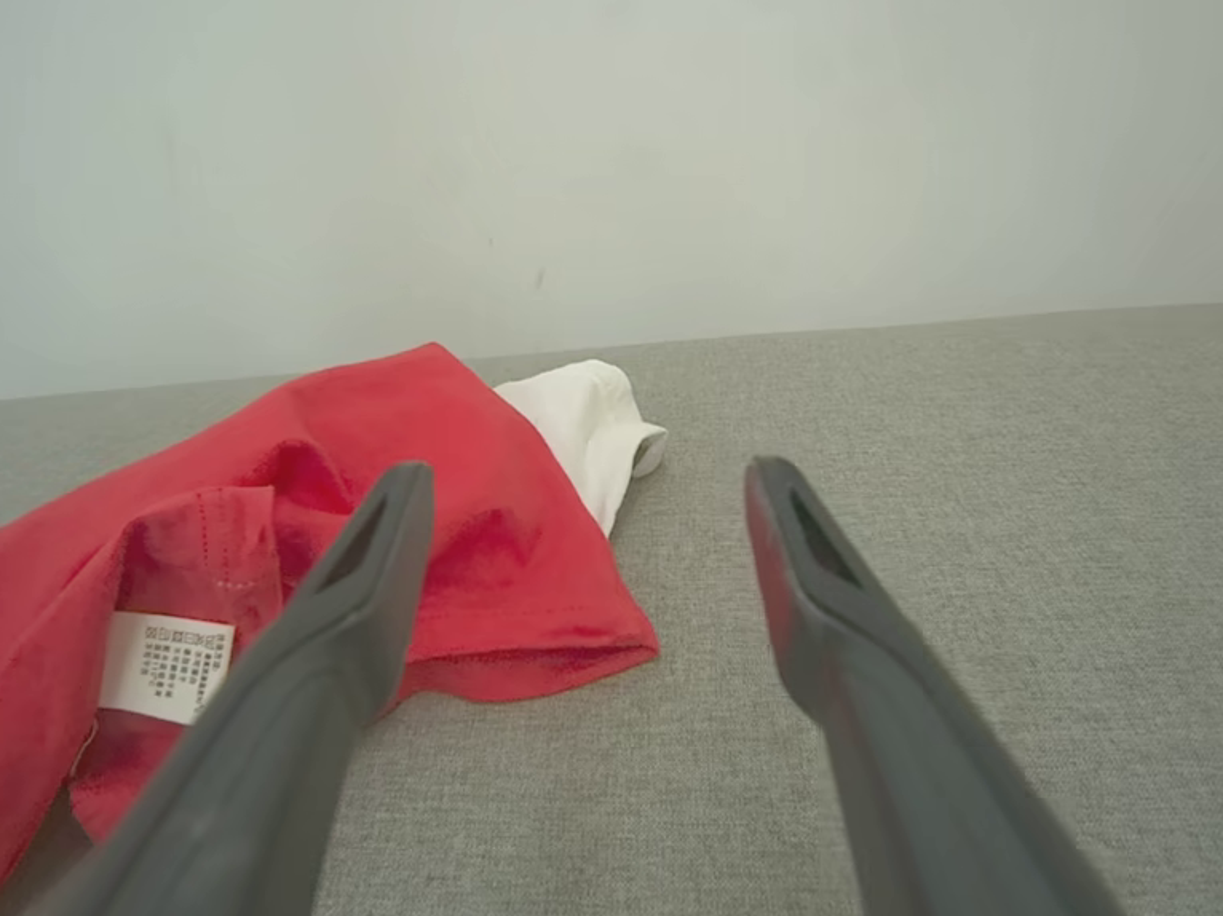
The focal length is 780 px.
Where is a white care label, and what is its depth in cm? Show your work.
Location: (165, 651)
Edge pixels: (159, 716), (173, 617)
Span in pixels = sqrt((173 - 159)**2 + (716 - 617)**2) = 100 px
Actual span ~ 2.6 cm
Distance = focal length * actual span / span in pixels = 780 * 2.6 / 100 = 20.3 cm
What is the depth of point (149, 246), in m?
0.634
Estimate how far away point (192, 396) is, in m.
0.470
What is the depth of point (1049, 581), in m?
0.245
